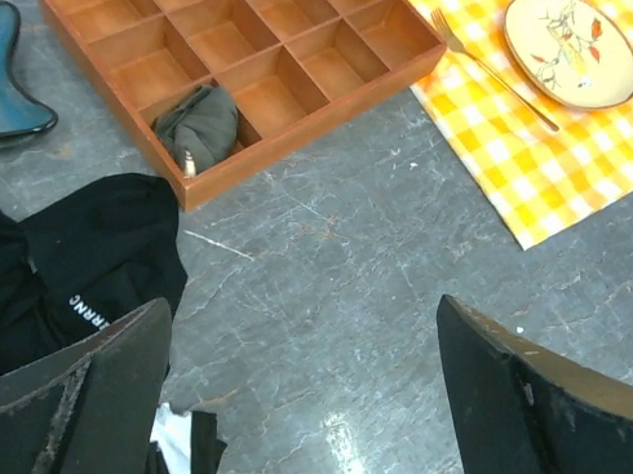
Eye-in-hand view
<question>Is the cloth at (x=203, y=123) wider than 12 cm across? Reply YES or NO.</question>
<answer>NO.</answer>
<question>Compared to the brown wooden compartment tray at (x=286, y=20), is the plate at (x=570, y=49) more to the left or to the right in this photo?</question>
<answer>right</answer>
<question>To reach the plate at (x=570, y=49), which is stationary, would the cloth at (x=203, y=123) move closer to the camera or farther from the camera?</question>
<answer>farther</answer>
